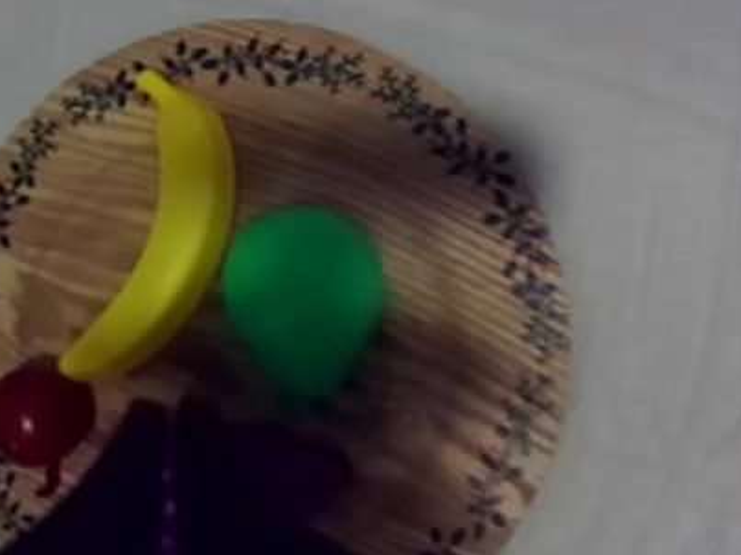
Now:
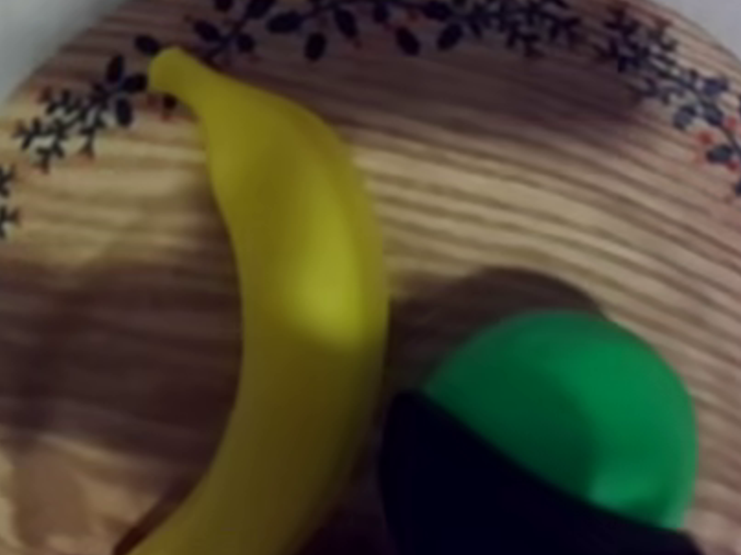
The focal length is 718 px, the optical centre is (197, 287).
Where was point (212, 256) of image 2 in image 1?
[152, 180]
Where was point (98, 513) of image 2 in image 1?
[67, 324]
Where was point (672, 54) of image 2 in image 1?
[416, 94]
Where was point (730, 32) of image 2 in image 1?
[470, 88]
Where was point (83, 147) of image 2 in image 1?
[97, 115]
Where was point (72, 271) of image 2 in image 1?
[79, 180]
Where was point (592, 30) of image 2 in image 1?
[370, 80]
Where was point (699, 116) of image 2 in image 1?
[429, 129]
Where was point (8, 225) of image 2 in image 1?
[49, 151]
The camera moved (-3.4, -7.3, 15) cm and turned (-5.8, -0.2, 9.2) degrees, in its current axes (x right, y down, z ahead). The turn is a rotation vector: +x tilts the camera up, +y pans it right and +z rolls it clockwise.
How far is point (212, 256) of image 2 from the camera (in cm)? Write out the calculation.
Match in image 1: (152, 180)
Lens distortion: small
Corrected for the turn = (152, 180) rotated by (5.8, 0.2, -9.2) degrees = (131, 113)
Shift in y = 113 − 256 = -143 px
Pixels from centre = 113 − 287 = -174 px
Depth = (focal length × move down − pixels from centre × move ahead) ÷ shift = (718 × (-7.3) − (-174) × 15) ÷ (-143) = (-5241.4 − (-2610)) ÷ (-143) = -2631.4 ÷ (-143) = 18.4 cm
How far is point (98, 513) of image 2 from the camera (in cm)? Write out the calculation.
Match in image 1: (67, 324)
Lens distortion: too large to triangulate
Estimated depth ≈ 19.9 cm
